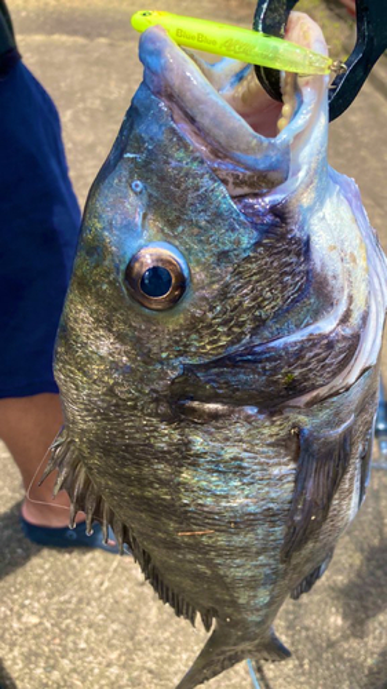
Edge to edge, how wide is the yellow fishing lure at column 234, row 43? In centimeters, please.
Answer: 1.0 cm.
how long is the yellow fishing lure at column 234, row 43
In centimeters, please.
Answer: 7.0 cm.
